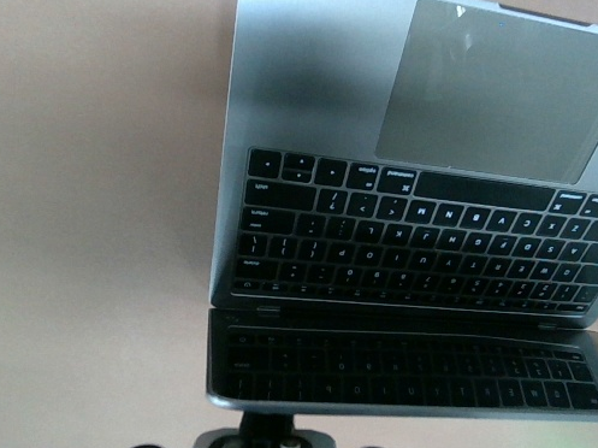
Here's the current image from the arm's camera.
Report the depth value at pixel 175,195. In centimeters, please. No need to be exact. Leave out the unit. 27
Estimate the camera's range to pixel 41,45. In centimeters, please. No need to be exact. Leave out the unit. 22
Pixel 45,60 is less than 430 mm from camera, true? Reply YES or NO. YES
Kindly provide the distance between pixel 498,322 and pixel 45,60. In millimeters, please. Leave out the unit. 337
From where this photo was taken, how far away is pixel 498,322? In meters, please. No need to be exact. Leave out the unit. 0.35
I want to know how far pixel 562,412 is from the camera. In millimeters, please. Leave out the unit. 261
